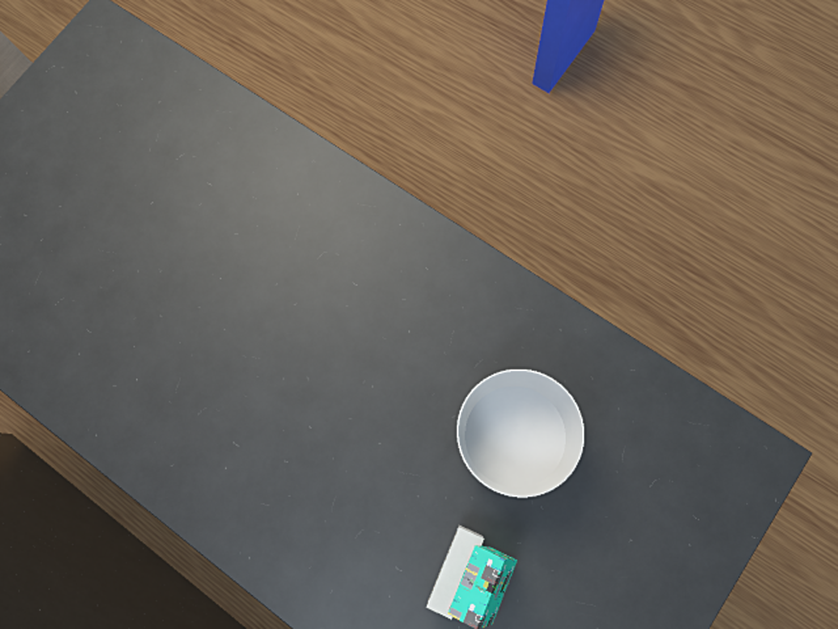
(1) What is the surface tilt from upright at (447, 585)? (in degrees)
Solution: ~90°
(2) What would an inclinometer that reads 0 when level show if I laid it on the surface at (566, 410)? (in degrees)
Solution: ~82°
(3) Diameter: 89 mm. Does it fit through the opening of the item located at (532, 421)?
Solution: yes
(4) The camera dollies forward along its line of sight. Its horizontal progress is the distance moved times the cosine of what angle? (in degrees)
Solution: ~76°
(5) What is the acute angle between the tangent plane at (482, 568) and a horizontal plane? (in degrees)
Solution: ~16°
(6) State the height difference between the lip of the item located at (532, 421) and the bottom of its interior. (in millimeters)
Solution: ~92 mm
